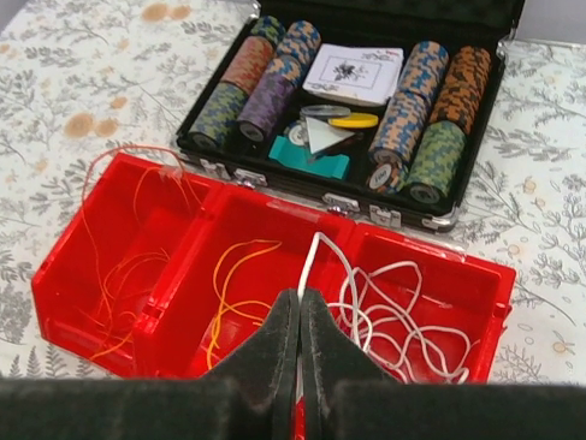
From where the camera sits, does the point at x=201, y=72 lie nearer than the point at x=519, y=128?

No

What is the depth value of the point at x=371, y=277? In m, please. Roughly is fine.

0.38 m from the camera.

Quick one: depth of the point at x=188, y=46? In m, please. Roughly is fine.

Approximately 0.63 m.

What depth would a depth sensor at the camera report for the point at x=125, y=65? In m, please. Roughly is fine.

0.63 m, roughly.

